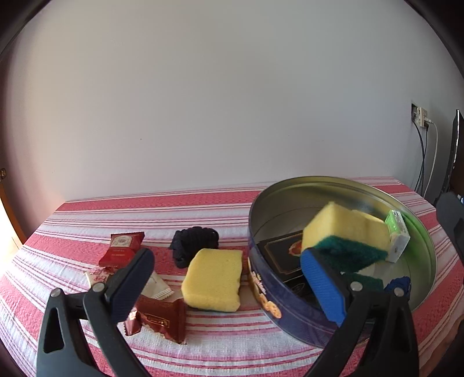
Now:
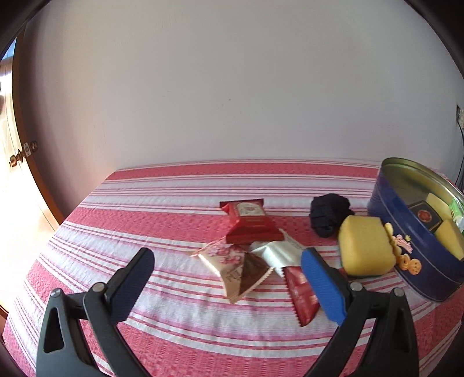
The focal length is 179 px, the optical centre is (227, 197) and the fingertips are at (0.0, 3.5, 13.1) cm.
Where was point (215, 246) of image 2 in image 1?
[95, 268]
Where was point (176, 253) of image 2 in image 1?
[80, 271]
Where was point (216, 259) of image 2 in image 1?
[92, 277]
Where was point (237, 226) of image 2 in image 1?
[106, 254]
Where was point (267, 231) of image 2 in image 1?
[123, 259]
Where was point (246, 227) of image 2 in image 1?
[112, 256]
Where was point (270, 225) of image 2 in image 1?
[129, 255]
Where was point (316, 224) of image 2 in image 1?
[173, 255]
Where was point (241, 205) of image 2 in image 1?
[119, 237]
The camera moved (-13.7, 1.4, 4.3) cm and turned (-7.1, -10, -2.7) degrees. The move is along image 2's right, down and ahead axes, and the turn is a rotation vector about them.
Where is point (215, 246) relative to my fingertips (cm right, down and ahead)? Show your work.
Same point in image 1: (95, 268)
Lens distortion: too large to triangulate
Depth by eye ≈ 17.6 cm
Right of the camera = (x - centre x) * depth / focal length = (215 - 227) * 17.6 / 179 = -1.2 cm
Down from the camera = (y - centre y) * depth / focal length = (246 - 197) * 17.6 / 179 = 4.8 cm
Offset = (right, down, depth) - fingertips = (-1.2, 4.8, 17.6) - (0.0, 3.5, 13.1) = (-1.2, 1.3, 4.5) cm
Between the fingers? no
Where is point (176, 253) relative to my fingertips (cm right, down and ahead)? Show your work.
Same point in image 1: (80, 271)
Lens distortion: too large to triangulate
Depth by eye ≈ 19.9 cm
Right of the camera ≈ -6.1 cm
Down from the camera ≈ 6.5 cm
Offset = (right, down, depth) - fingertips = (-6.1, 6.5, 19.9) - (0.0, 3.5, 13.1) = (-6.1, 3.0, 6.8) cm
Between the fingers? no
